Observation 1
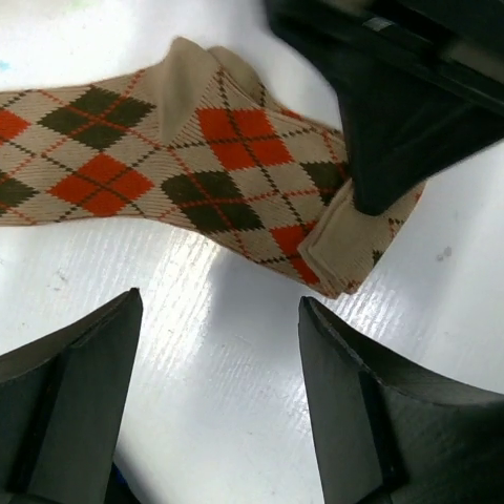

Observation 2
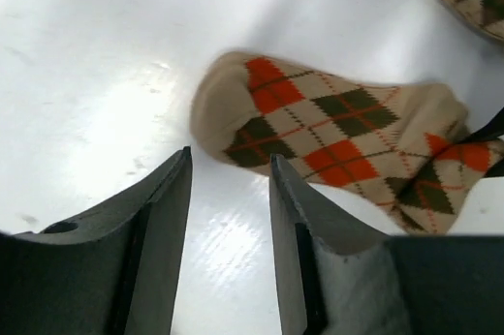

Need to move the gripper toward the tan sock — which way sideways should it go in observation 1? Left
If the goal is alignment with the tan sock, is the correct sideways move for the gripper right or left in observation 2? Right
